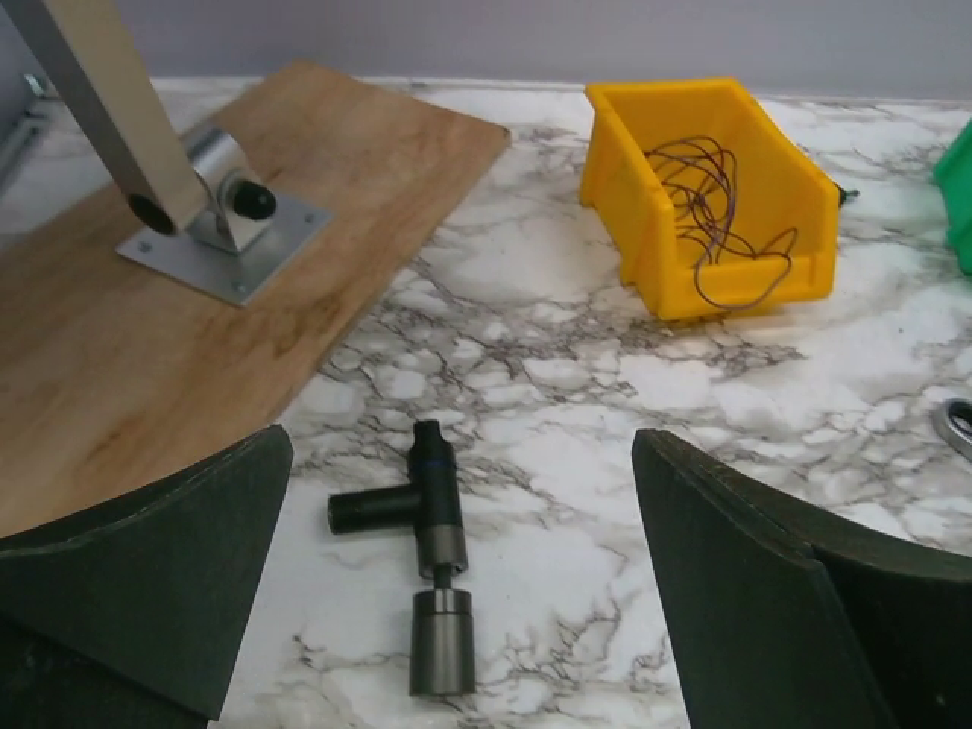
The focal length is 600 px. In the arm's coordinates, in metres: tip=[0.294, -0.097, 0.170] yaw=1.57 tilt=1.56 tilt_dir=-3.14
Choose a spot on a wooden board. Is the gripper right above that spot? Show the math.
Wooden board: pixel (132, 372)
Where the gripper would land: (452, 609)
Error right in the picture ≈ -0.180 m
Error up in the picture ≈ 0.125 m
Picture right, in the arm's axes = (cos(yaw), sin(yaw)) = (cos(1.57), sin(1.57)) = (0.001, 1.000)
Picture up, in the arm's axes = (-sin(yaw), cos(yaw)) = (-1.000, 0.001)
Move = error right · picture right + error up · picture up = -0.180 · (0.001, 1.000) + 0.125 · (-1.000, 0.001) = (-0.125, -0.180) m
Goal = tip + move = (0.294, -0.097) + (-0.125, -0.180) = (0.169, -0.277) m
Distance to move = √((-0.125)² + (-0.180)²) = 0.219 m
Lined up (within 0.02 m)? 0.219 ≥ 0.02, so no
